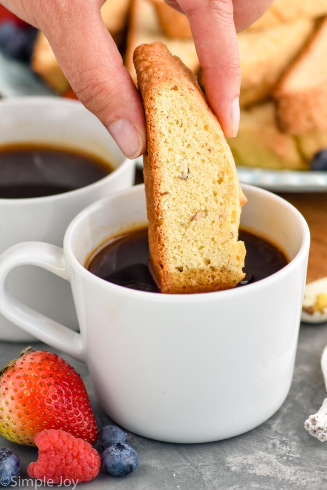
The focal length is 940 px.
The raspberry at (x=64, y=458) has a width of 0.8 in.
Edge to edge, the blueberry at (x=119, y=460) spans 0.5 in.
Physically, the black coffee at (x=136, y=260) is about 3.0 in in length.
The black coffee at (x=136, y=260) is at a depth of 14.2 in.
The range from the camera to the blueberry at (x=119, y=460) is 12.4 in.
